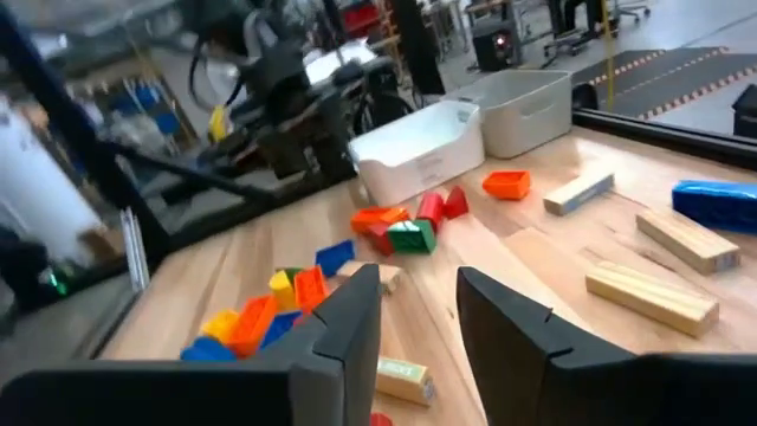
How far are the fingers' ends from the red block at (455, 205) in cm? 36.6
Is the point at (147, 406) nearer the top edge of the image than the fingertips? no
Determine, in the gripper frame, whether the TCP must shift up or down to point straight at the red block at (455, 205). down
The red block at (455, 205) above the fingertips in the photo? yes
